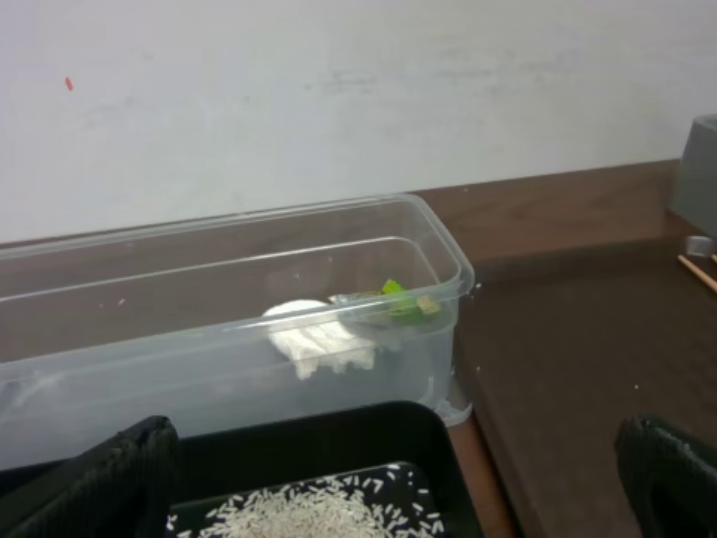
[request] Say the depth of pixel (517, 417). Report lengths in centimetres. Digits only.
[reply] 29.7
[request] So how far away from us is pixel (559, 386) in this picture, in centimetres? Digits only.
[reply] 31.5
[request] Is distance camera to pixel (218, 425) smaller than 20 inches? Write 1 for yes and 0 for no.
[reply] 1
